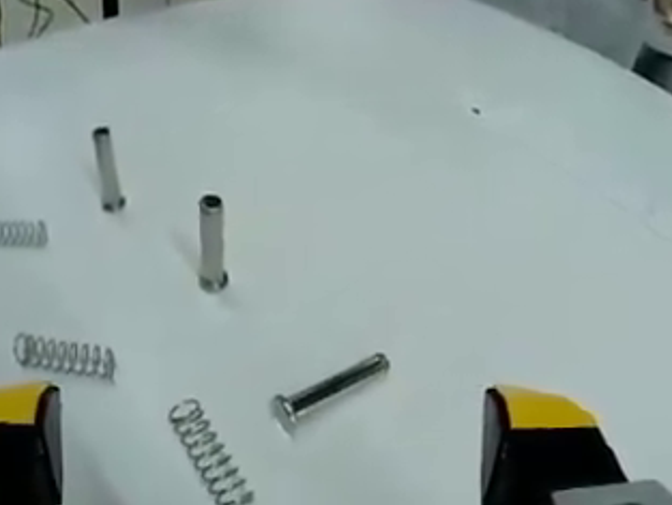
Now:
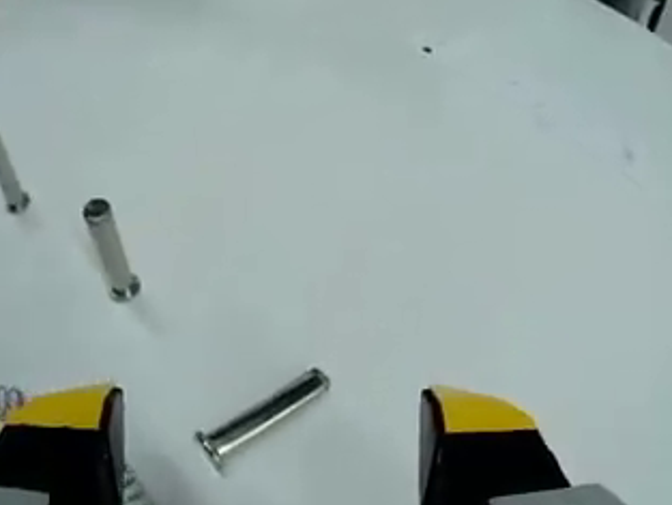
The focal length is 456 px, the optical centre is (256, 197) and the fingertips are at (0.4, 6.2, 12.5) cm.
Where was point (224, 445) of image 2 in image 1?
[299, 410]
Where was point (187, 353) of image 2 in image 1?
[268, 335]
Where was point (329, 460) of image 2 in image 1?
[387, 433]
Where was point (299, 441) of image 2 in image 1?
[361, 414]
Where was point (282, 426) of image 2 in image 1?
[347, 399]
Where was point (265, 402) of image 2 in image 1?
[335, 378]
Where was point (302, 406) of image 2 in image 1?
[366, 384]
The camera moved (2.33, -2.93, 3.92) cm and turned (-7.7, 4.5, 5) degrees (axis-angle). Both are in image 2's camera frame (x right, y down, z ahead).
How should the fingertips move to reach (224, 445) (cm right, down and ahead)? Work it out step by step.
Same point in image 1: (299, 410)
Lens distortion: too large to triangulate
Depth ~ 16.3 cm
Right of the camera ~ -1.3 cm
Down from the camera ~ 9.9 cm
From the fingertips = (right, down, depth) - fingertips = (-1.3, 9.9, 16.3) - (0.4, 6.2, 12.5) = (-1.7, 3.7, 3.8) cm
Would closing now pinch that exact spot? no
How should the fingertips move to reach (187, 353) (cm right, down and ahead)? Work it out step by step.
Same point in image 1: (268, 335)
Lens distortion: small
With the camera's turn undone = (268, 335) rotated by (7.7, -4.5, -5) degrees = (241, 270)
Parallax in y = 270 - 353 = -83 px
Pixels from centre = 270 - 197 = 73 px
Depth = (focal length * move down - pixels from centre * move ahead) / parallax = (456 * (-2.93) - 73 * 3.92) / (-83) = (-1336.08 - 286.16) / (-83) = -1622.24 / (-83) = 19.5 cm
Right of the camera ~ -3.1 cm
Down from the camera ~ 7.0 cm
From the fingertips = (right, down, depth) - fingertips = (-3.1, 7.0, 19.5) - (0.4, 6.2, 12.5) = (-3.5, 0.8, 7.0) cm
Would closing now pinch that exact spot? no
